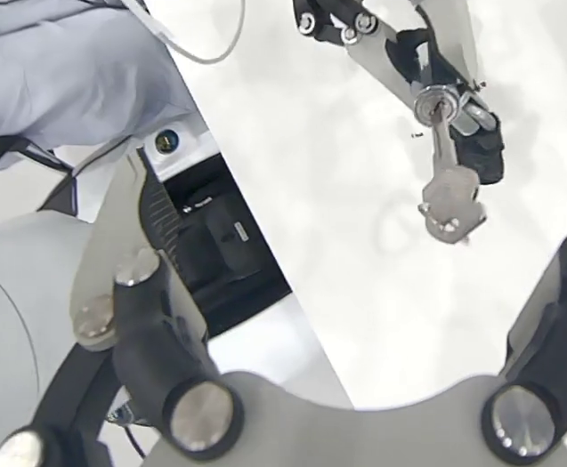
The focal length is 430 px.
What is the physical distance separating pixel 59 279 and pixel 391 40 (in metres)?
0.402

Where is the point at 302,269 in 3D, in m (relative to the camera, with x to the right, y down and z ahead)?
(0.020, 0.039, 0.509)

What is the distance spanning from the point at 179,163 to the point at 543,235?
0.648m

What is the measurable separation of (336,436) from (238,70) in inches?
18.54

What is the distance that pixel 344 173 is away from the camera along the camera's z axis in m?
0.460

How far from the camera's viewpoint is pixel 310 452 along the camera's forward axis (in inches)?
2.50

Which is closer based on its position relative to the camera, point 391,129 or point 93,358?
point 93,358

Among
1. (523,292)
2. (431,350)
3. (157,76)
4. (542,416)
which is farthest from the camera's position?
(157,76)

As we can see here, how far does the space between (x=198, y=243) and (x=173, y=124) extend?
24.9 cm

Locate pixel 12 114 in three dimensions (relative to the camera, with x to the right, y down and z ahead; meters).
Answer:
(-0.406, -0.179, 0.692)

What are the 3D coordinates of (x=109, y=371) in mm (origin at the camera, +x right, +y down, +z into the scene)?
(-33, 26, 98)

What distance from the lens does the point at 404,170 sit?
43.2 centimetres

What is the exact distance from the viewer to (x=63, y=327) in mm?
451

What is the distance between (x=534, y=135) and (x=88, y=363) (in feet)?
1.323

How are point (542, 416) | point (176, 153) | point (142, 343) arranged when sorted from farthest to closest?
1. point (176, 153)
2. point (142, 343)
3. point (542, 416)

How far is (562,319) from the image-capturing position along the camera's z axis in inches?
2.68

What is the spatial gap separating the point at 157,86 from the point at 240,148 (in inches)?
11.51

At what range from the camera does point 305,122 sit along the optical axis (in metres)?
0.462

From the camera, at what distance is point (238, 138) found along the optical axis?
50.0cm

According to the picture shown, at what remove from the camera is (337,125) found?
1.471ft

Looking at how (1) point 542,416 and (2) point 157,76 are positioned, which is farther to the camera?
(2) point 157,76

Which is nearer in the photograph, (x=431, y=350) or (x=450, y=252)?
(x=450, y=252)

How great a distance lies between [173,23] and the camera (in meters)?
0.500
